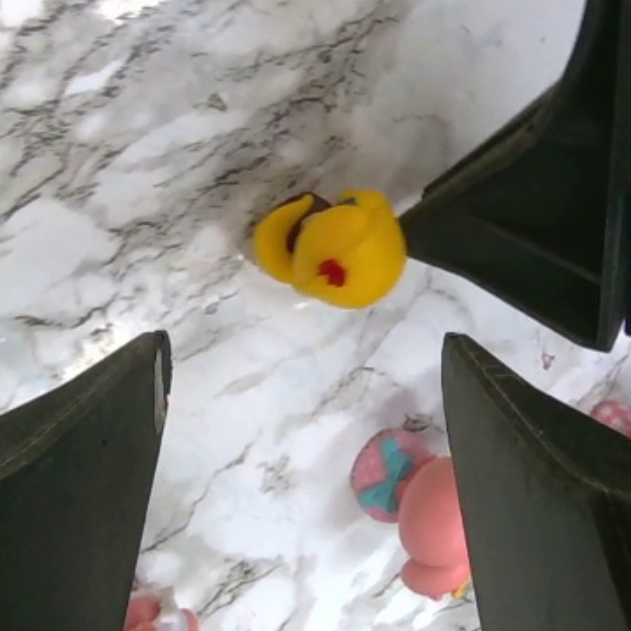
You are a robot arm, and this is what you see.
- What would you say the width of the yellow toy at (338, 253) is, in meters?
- Looks like 0.031 m.
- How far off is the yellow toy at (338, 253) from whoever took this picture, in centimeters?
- It's about 19.6 cm away.
